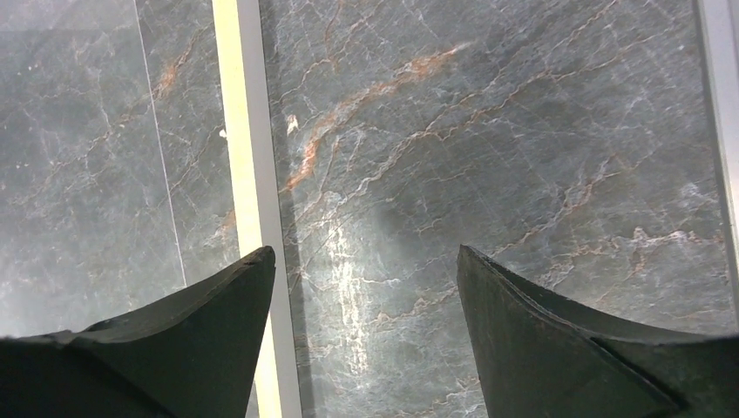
If I'm looking through this camera, how far away is the spot at pixel 404,199?
Answer: The spot at pixel 404,199 sits about 193 millimeters away.
Checking: how far is the spot at pixel 579,306 from my camera right now?
Answer: Maybe 87 millimeters.
Range to the spot at pixel 342,95?
Answer: Close to 199 millimeters.
Checking: how far is the spot at pixel 184,302 from my camera right now?
Answer: It's roughly 89 millimeters from the lens.
Let me know the depth of the spot at pixel 150,27.
Answer: The depth is 239 millimeters.
